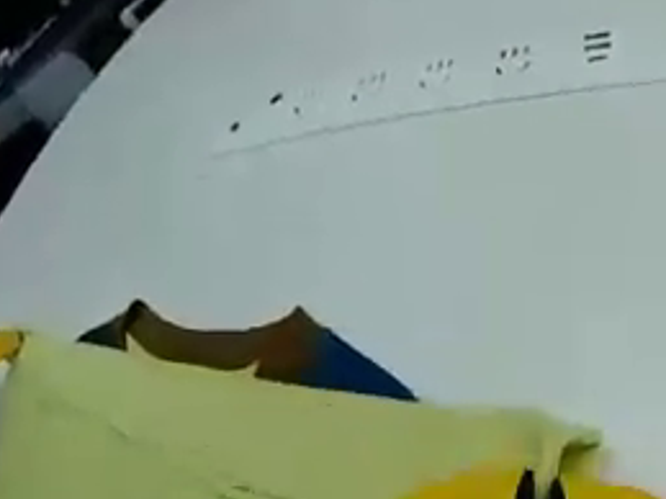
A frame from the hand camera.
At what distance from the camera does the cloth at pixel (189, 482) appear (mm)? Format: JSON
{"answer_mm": 190}
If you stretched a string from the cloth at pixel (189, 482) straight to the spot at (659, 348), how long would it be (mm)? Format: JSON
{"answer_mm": 172}
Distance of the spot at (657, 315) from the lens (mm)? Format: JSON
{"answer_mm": 142}
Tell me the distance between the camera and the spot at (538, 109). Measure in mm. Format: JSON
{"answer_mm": 223}
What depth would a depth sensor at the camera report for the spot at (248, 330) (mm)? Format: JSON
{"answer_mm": 233}
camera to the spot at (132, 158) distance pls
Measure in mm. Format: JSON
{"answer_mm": 444}
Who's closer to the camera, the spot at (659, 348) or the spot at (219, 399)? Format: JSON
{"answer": "spot at (659, 348)"}
